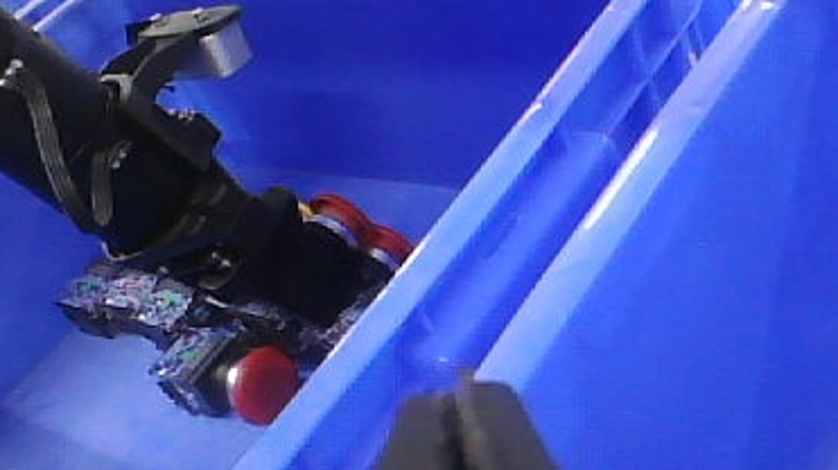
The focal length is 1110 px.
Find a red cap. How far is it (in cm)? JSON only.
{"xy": [267, 380], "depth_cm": 54.7}
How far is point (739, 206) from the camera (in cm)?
34.4
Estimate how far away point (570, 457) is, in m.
0.286
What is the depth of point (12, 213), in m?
0.662
